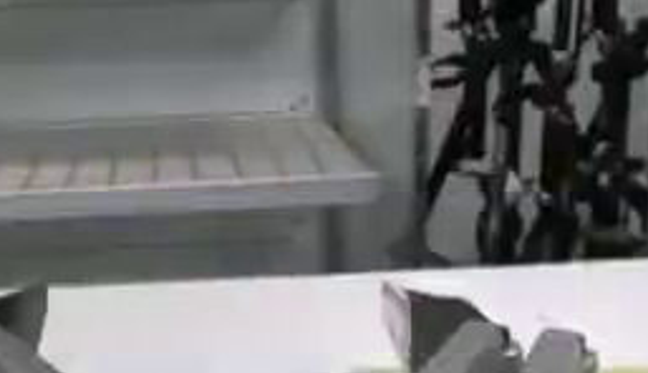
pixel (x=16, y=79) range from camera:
1.38 m.
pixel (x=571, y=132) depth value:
1.20 m.
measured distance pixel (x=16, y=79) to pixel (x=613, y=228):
1.01 m.
